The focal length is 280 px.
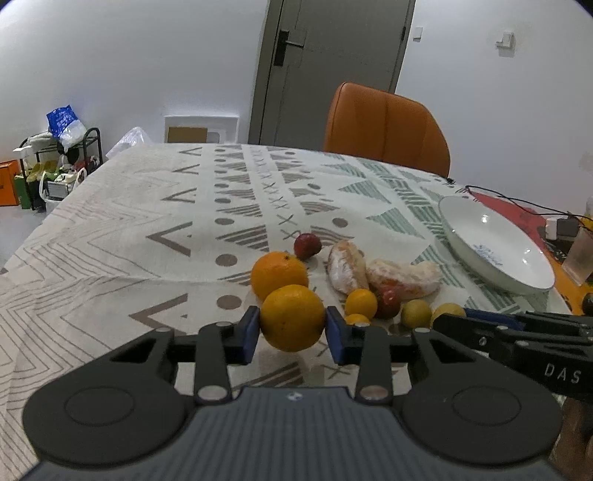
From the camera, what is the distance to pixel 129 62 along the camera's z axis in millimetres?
1141

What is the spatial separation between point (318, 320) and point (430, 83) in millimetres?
1616

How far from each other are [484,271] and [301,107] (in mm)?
1580

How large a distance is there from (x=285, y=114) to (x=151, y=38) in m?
0.99

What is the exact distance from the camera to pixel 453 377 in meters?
0.06

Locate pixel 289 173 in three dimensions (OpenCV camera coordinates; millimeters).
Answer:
(-8, -109, 398)

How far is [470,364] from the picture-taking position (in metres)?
0.06

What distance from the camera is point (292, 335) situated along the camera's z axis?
0.443 feet

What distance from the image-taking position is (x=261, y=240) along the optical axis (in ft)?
0.85

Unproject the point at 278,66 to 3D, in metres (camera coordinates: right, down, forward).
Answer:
(-0.093, -1.065, 1.364)

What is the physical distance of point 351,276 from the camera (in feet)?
0.71

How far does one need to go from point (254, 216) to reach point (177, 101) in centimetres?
153.2

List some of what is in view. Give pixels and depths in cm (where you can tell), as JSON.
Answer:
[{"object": "orange chair", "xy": [387, 131], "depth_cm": 79.5}, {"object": "cluttered rack", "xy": [59, 162]}, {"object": "large orange", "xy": [292, 317], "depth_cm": 13.5}, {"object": "grey door", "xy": [329, 66], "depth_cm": 140.6}, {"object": "red mat", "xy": [519, 214], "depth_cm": 56.2}, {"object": "red plum", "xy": [307, 245], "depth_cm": 24.5}]

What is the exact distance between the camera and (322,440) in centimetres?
4.5

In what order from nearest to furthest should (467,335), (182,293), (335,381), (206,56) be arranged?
(467,335)
(335,381)
(182,293)
(206,56)

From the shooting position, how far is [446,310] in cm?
16.7

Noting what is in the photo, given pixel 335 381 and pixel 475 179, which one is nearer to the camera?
pixel 335 381

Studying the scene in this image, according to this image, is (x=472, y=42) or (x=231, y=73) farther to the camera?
(x=231, y=73)
